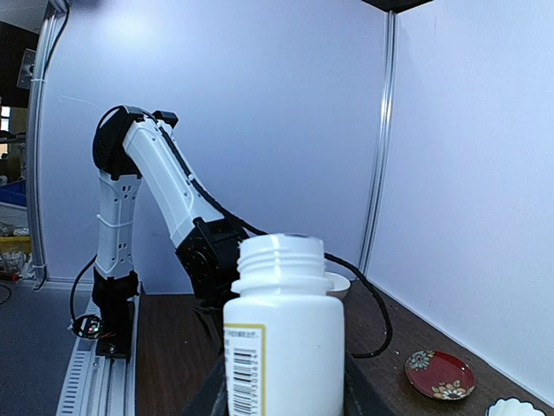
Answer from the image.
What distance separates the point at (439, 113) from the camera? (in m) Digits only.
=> 0.724
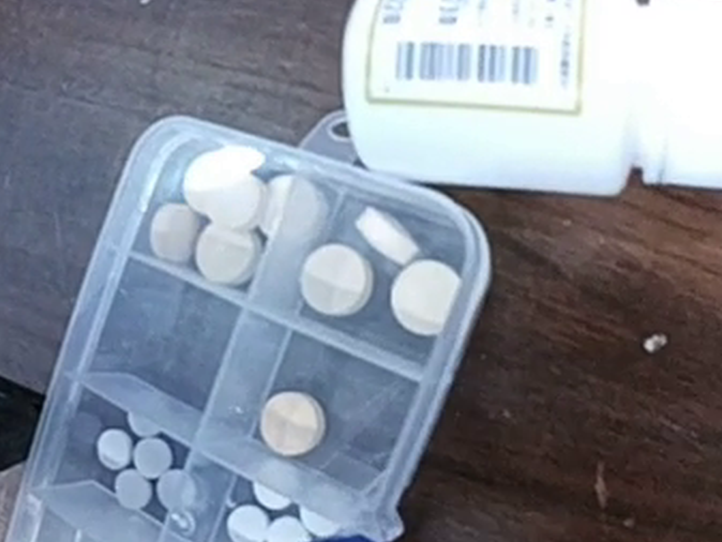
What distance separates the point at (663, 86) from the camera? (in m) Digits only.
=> 0.088
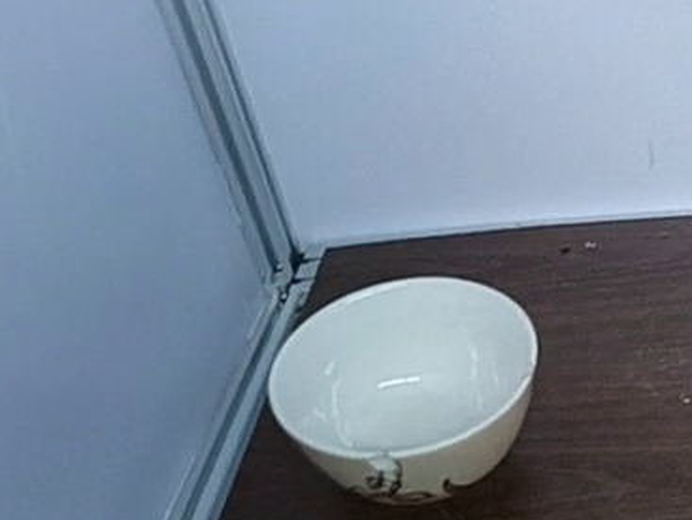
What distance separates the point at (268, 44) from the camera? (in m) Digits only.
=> 0.463
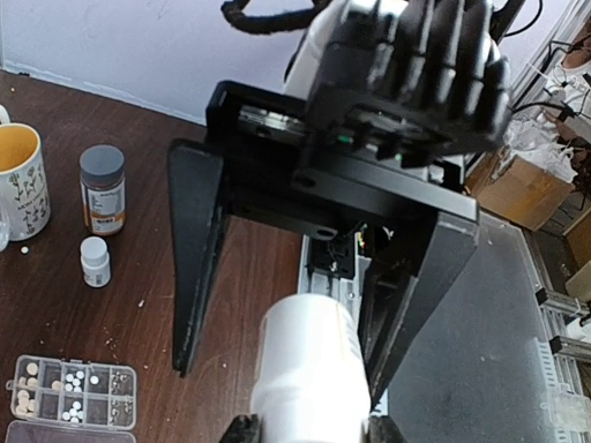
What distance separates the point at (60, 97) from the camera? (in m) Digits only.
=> 0.593
